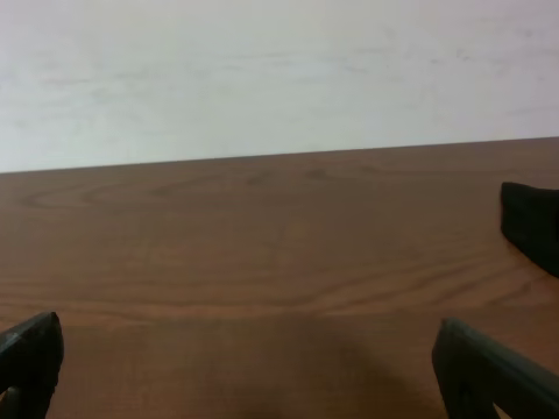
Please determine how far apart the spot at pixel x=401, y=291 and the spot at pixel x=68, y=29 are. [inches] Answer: 20.9 inches
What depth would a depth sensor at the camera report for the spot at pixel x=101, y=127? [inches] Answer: 22.3 inches
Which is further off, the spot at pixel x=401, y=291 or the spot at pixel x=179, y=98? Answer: The spot at pixel x=179, y=98
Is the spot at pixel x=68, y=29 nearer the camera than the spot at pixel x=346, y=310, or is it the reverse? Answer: The spot at pixel x=346, y=310
